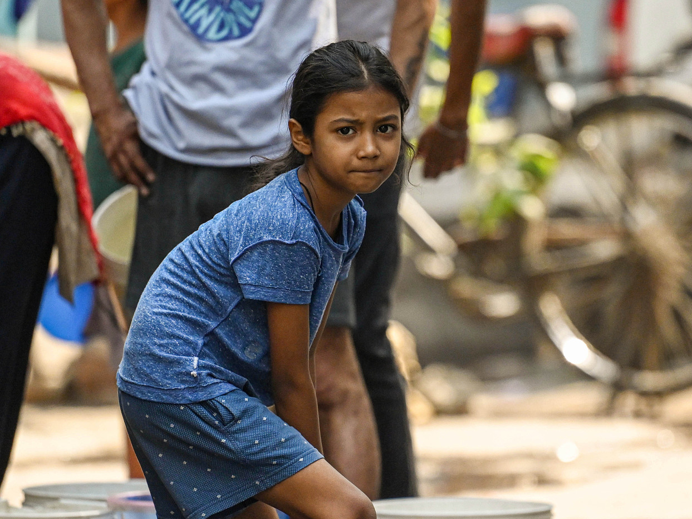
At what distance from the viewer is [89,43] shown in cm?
763

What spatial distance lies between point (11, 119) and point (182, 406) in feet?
7.57

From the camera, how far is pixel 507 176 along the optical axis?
1537 centimetres

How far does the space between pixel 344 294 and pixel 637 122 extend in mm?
8444

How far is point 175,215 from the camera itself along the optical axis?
23.8 ft

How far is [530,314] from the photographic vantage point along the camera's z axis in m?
15.5

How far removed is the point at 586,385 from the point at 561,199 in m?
1.03

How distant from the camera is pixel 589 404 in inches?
640

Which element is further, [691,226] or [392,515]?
[691,226]

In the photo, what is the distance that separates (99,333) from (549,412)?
2784 millimetres

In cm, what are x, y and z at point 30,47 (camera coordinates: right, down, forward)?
(-171, -115, 1834)

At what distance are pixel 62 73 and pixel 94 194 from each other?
228 inches

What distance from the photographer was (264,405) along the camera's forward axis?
17.9ft

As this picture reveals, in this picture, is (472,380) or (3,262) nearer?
(3,262)

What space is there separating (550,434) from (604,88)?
2.38m

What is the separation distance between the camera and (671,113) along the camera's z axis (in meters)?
14.9

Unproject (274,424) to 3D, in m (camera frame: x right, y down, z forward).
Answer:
(-0.11, 0.26, 5.27)

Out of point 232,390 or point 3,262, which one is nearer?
point 232,390

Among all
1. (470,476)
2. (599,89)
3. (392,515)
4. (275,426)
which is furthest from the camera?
(599,89)

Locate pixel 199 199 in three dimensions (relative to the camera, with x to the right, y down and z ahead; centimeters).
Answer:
(-31, -13, 716)

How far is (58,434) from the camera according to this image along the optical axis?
15.2m

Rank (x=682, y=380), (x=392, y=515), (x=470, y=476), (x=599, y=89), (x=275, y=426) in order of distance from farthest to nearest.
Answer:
(x=599, y=89), (x=682, y=380), (x=470, y=476), (x=392, y=515), (x=275, y=426)

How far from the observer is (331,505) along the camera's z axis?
17.0ft
